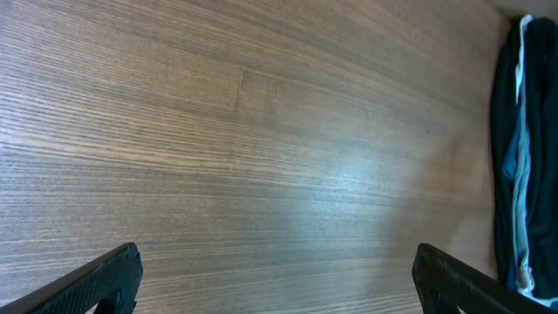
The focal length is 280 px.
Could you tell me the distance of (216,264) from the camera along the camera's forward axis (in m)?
0.244

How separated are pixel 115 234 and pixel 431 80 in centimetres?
44.5

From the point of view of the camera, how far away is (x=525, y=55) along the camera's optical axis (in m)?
0.537

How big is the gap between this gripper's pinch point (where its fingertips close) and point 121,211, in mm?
162

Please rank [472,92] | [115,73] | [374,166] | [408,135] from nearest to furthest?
[115,73] < [374,166] < [408,135] < [472,92]

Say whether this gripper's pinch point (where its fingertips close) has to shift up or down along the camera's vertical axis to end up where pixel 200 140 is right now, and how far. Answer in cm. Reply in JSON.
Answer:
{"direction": "up", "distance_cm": 4.8}

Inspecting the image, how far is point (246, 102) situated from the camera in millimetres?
264

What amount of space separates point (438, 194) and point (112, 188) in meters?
0.420

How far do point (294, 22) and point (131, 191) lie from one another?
0.226 m

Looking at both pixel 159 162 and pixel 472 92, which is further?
pixel 472 92

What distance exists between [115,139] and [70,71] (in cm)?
5.4

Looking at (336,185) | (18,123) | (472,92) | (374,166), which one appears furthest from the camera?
(472,92)

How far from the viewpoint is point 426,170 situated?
40.7cm

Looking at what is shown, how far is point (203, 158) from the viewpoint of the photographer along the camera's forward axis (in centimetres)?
24.1

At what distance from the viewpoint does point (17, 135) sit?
0.591 feet

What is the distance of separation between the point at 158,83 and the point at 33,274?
15.5 centimetres

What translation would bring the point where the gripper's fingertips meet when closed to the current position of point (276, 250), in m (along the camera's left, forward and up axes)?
(0.002, 0.180, -0.057)

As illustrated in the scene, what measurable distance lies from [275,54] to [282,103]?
0.161 ft

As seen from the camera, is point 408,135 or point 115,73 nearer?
point 115,73

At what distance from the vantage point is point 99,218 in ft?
0.660

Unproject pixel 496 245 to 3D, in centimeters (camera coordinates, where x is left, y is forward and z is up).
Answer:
(-39.3, 50.7, -15.9)

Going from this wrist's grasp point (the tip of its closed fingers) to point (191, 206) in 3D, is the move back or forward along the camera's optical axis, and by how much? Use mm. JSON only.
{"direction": "forward", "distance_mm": 139}

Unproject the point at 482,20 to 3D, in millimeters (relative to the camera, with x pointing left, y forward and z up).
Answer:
(-375, 516, 253)

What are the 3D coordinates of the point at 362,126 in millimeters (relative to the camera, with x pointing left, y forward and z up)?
(-100, 342, 37)

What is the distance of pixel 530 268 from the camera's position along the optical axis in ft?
1.625

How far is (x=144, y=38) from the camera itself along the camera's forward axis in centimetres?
22.1
